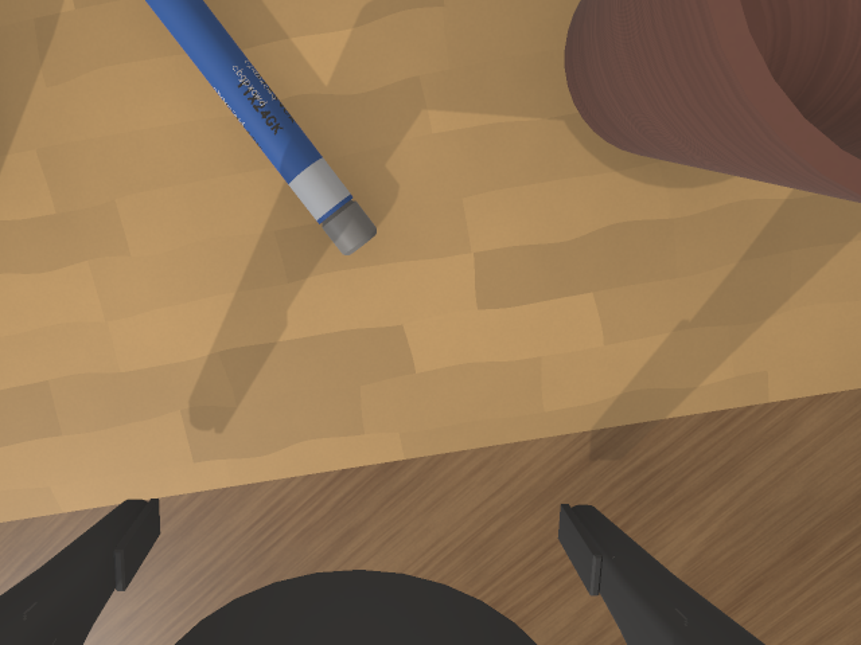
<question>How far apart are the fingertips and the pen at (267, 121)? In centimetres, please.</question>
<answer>9.6 cm.</answer>
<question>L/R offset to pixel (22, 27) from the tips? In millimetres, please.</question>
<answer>Left: 78 mm.</answer>
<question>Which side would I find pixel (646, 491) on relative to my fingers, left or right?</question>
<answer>Right.</answer>
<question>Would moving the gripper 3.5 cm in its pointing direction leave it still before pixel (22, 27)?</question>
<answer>No.</answer>
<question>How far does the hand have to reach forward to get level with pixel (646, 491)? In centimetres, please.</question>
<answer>1.1 cm.</answer>
